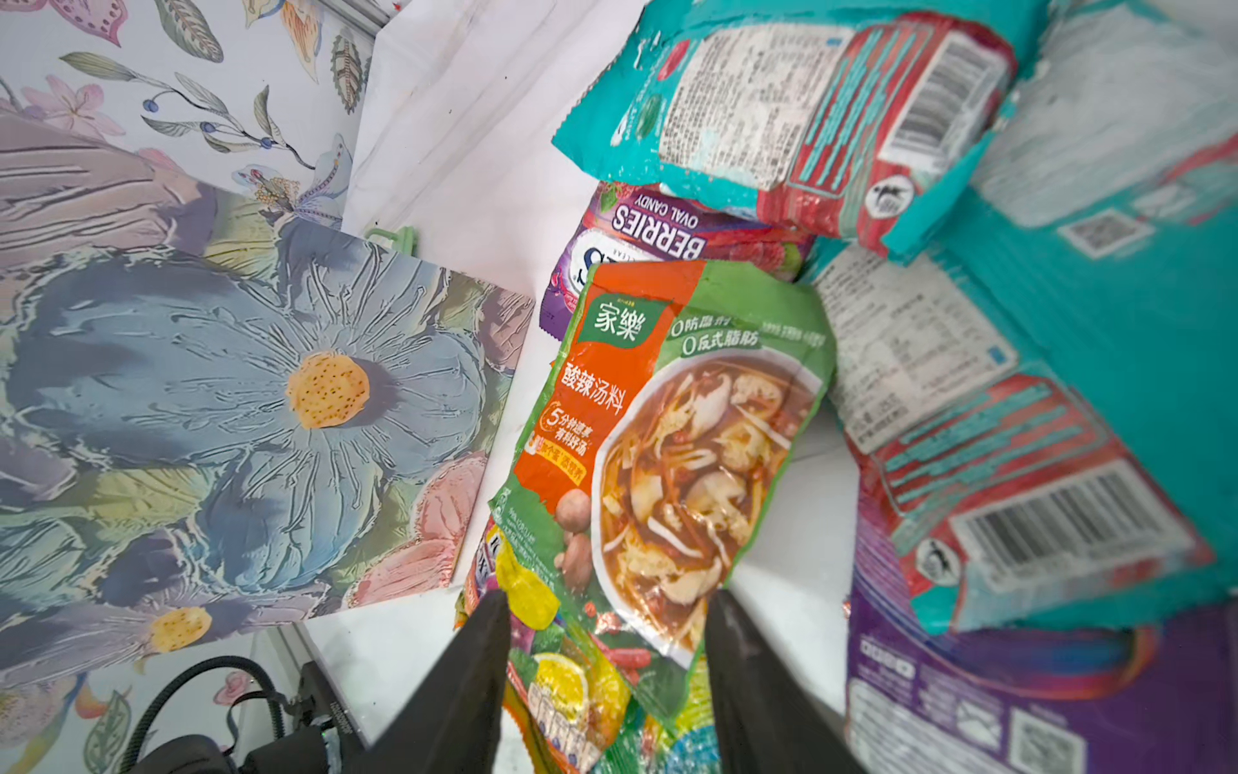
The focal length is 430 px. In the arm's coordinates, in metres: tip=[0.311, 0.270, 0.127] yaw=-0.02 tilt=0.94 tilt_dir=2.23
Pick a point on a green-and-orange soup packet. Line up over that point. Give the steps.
Green-and-orange soup packet: at (694, 366)
Spot straight below the gripper: (722, 564)
Offset right in the image: about -0.010 m
Offset up in the image: about 0.064 m
Image right, in the arm's axes = (cos(yaw), sin(yaw)) = (cos(-0.02), sin(-0.02)) = (1.000, -0.020)
Image up, in the arm's axes = (-sin(yaw), cos(yaw)) = (0.020, 1.000)
Move = offset right * image right + offset up * image up = -0.010 * (1.000, -0.020) + 0.064 * (0.020, 1.000) = (-0.009, 0.064) m
Target = tip + move = (0.311, 0.270) + (-0.009, 0.064) = (0.302, 0.334) m
Length of the move = sqrt((-0.009)^2 + 0.064^2) = 0.065 m
Lined up to begin with (within 0.02 m)? 0.065 >= 0.02, so no
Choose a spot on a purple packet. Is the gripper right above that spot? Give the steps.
Purple packet: at (638, 224)
Spot straight below the gripper: (722, 564)
Offset right in the image: about -0.043 m
Offset up in the image: about 0.136 m
Image right, in the arm's axes = (cos(yaw), sin(yaw)) = (cos(-0.02), sin(-0.02)) = (1.000, -0.020)
Image up, in the arm's axes = (-sin(yaw), cos(yaw)) = (0.020, 1.000)
Move = offset right * image right + offset up * image up = -0.043 * (1.000, -0.020) + 0.136 * (0.020, 1.000) = (-0.040, 0.137) m
Target = tip + move = (0.311, 0.270) + (-0.040, 0.137) = (0.271, 0.407) m
Length of the move = sqrt((-0.040)^2 + 0.137^2) = 0.143 m
Lined up (within 0.02 m)? 0.143 >= 0.02, so no
